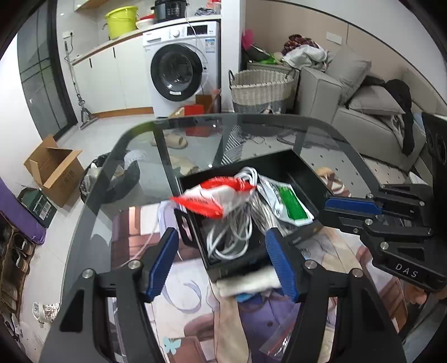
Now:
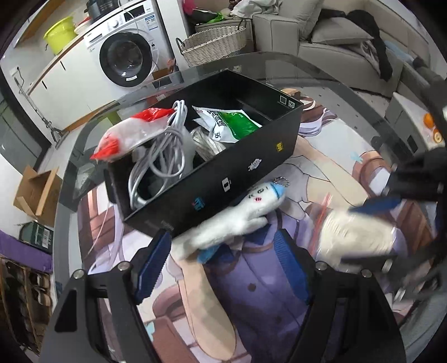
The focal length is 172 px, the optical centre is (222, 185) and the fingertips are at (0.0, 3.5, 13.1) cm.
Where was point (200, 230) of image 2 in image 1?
[249, 280]
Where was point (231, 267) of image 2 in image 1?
[258, 308]
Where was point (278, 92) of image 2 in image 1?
[325, 188]
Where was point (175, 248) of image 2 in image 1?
[221, 287]
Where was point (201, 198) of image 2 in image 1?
[257, 259]
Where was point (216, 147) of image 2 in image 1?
[270, 217]
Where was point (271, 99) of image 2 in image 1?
[318, 190]
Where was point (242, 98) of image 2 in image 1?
[292, 174]
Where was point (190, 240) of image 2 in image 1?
[238, 284]
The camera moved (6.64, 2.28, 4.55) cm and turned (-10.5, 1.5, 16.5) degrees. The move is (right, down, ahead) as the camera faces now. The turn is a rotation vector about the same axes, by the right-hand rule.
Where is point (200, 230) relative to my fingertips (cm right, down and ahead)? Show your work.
Match in image 1: (249, 280)
Lens distortion: too large to triangulate
Estimated depth ≈ 13.6 cm
Right of the camera ≈ -1.8 cm
Down from the camera ≈ 3.7 cm
From the fingertips = (right, down, depth) - fingertips = (-1.8, 3.7, 13.6) - (0.0, 3.5, 13.1) = (-1.8, 0.2, 0.5) cm
Would closing now pinch that exact spot? yes
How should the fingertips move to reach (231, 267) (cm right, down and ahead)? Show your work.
Match in image 1: (258, 308)
Lens distortion: too large to triangulate
Estimated depth ≈ 14.2 cm
Right of the camera ≈ 0.8 cm
Down from the camera ≈ 7.4 cm
From the fingertips = (right, down, depth) - fingertips = (0.8, 7.4, 14.2) - (0.0, 3.5, 13.1) = (0.8, 3.9, 1.1) cm
Would closing now pinch that exact spot? no
